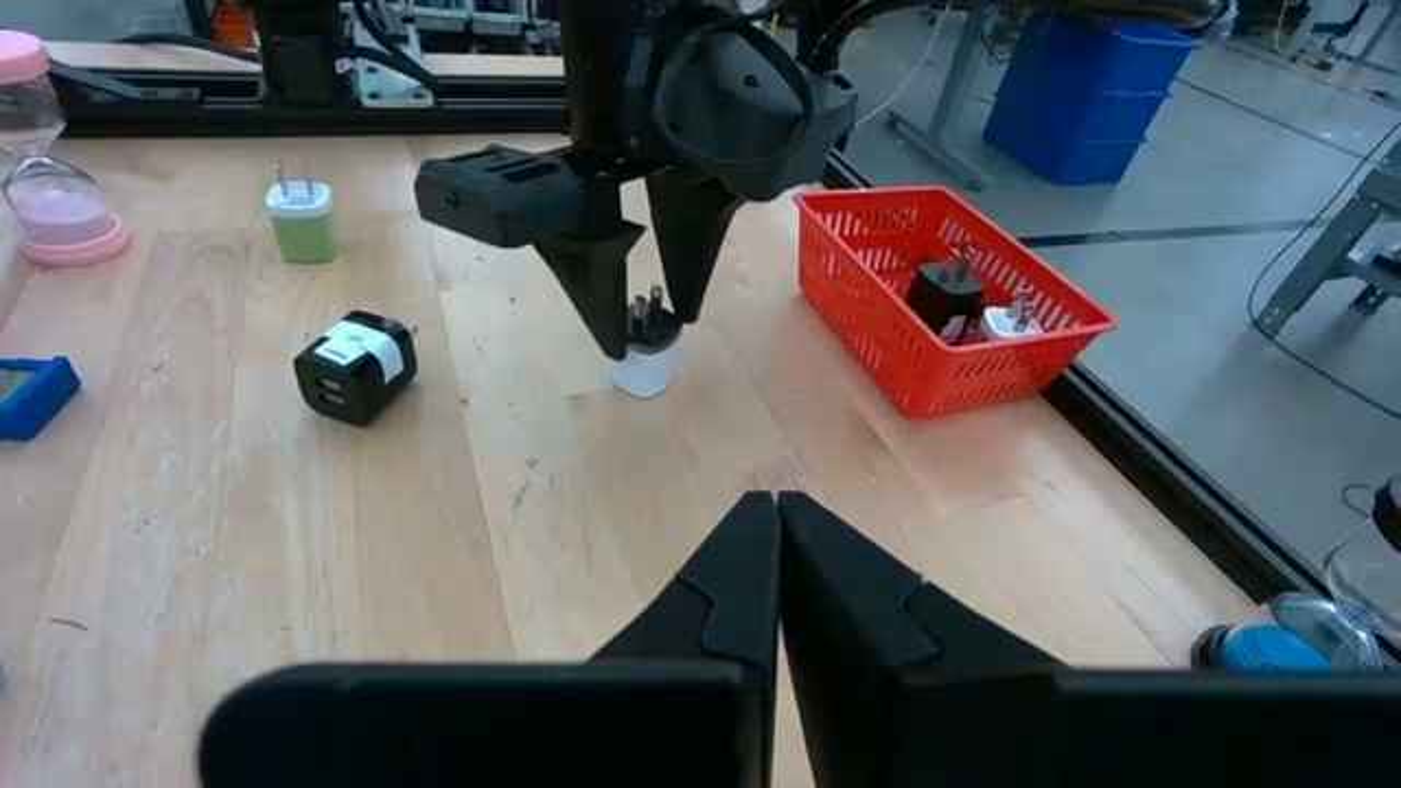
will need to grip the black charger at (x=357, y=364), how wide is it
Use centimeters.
5.1cm
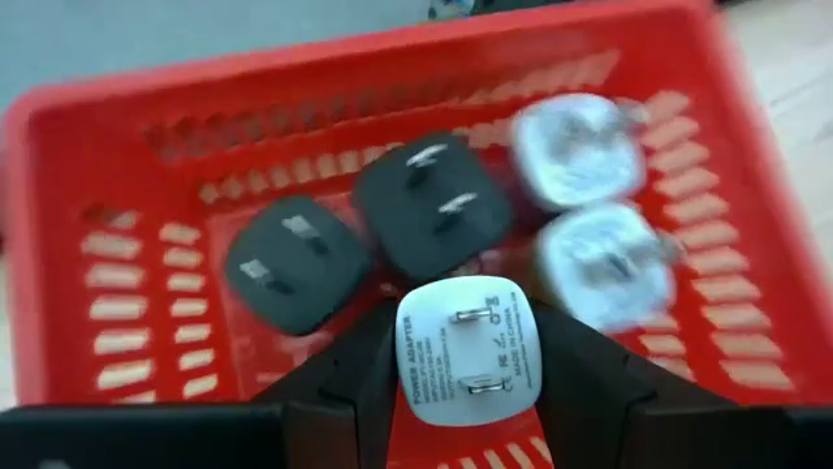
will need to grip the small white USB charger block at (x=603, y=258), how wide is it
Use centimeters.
3.1cm
